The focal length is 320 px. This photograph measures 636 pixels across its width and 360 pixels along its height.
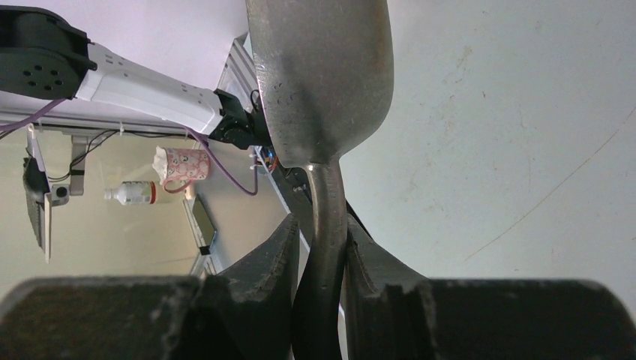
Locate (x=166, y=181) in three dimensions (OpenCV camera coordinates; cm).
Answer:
(-41.9, 0.4, 87.6)

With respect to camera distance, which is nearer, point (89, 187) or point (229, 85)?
point (229, 85)

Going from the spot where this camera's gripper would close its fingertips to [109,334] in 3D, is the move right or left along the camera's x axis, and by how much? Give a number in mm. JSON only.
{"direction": "left", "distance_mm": 20}

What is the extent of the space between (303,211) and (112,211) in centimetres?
130.1

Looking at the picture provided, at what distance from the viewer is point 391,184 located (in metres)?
0.455

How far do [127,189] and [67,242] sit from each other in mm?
700

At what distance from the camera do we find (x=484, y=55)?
358 mm

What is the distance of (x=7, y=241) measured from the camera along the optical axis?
1.247 meters

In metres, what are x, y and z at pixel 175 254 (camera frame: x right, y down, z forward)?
(-0.803, 0.409, 1.771)

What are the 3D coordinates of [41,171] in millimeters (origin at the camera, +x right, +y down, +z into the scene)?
(-583, -19, 666)

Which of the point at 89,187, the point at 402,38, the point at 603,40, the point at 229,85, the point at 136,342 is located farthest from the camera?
the point at 89,187

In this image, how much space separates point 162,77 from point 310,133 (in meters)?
0.453

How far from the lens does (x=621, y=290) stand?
0.274m

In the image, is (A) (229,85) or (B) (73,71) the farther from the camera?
(A) (229,85)

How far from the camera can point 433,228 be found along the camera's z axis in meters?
0.406

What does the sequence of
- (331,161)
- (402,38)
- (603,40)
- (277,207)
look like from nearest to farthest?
(331,161) < (603,40) < (402,38) < (277,207)

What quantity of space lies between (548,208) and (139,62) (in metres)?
0.831

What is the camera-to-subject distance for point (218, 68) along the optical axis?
33.46 inches

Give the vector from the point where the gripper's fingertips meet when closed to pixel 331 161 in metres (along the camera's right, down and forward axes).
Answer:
(0.004, -0.024, -0.039)

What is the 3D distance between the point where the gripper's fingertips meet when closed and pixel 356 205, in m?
0.361

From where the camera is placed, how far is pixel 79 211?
139.2cm

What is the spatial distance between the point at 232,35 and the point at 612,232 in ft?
2.671

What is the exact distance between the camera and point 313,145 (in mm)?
106

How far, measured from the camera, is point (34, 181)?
2.175 feet

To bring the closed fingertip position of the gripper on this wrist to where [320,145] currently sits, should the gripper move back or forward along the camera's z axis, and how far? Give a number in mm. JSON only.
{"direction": "back", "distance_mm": 43}

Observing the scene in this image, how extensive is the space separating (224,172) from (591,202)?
719 mm

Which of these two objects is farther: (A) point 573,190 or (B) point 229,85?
(B) point 229,85
